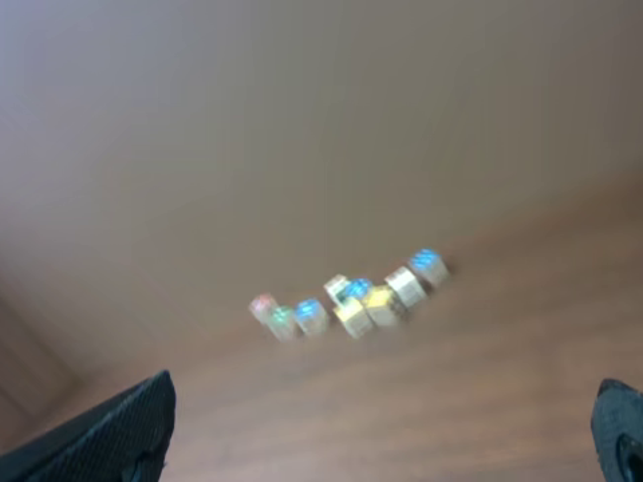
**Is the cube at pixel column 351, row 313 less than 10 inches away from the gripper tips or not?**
no

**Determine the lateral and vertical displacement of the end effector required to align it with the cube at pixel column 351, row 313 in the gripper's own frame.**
left: 1.7 inches, down: 8.9 inches

